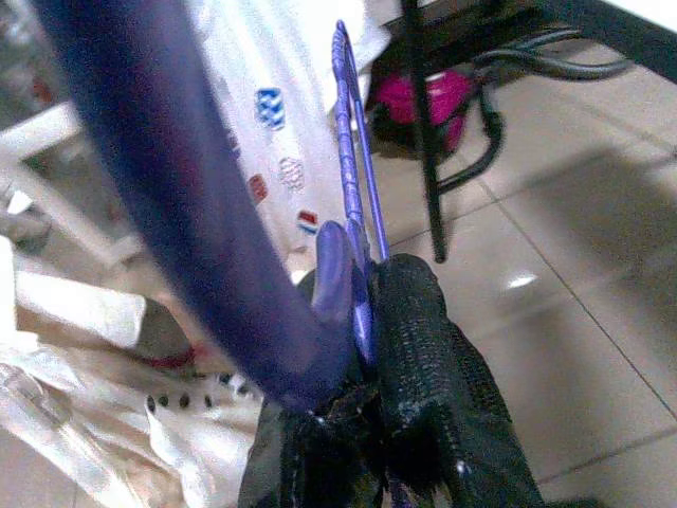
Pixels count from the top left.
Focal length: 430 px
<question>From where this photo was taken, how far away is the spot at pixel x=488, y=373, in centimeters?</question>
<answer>6.5</answer>
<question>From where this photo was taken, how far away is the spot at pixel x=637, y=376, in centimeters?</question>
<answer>70.7</answer>
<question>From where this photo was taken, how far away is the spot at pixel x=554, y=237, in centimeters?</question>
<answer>87.5</answer>
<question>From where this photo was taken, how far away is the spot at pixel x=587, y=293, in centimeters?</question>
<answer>79.9</answer>
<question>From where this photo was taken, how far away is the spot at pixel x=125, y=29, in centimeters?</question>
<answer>4.3</answer>
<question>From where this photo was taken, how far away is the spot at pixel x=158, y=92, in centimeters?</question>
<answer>4.5</answer>
